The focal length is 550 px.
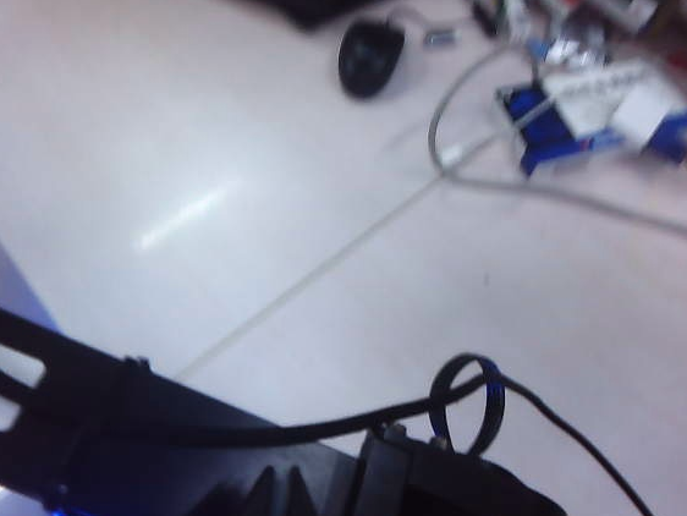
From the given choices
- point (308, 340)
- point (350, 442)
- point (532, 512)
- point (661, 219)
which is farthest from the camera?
point (661, 219)

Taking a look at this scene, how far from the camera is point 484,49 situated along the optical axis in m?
0.625

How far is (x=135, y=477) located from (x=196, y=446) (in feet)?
0.049

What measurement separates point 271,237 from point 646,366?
0.323 m

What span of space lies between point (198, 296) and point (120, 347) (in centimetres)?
7.1

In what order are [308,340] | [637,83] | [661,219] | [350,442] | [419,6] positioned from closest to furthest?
[350,442]
[308,340]
[661,219]
[637,83]
[419,6]

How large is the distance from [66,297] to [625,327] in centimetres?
45.8

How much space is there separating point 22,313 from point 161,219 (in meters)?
0.132

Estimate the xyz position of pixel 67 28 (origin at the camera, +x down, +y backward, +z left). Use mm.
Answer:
(-250, -603, 301)

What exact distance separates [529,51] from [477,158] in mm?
167

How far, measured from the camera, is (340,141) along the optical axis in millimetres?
548

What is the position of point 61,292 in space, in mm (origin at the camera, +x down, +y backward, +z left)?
(28, -450, 229)

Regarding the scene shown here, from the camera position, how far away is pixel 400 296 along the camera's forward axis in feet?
1.534

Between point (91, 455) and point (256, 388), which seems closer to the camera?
point (91, 455)

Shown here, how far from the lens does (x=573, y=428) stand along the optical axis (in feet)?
1.376

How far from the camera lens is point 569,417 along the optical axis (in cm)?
42.6

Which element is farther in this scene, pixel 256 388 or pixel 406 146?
pixel 406 146

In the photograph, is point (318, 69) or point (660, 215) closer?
point (660, 215)

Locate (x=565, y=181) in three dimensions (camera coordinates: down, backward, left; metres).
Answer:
(-0.073, -0.539, -0.212)

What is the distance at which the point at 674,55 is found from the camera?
61.9cm

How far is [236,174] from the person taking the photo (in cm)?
52.0

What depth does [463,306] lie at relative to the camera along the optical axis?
467 mm

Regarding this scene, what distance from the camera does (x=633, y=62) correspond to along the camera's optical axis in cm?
59.4
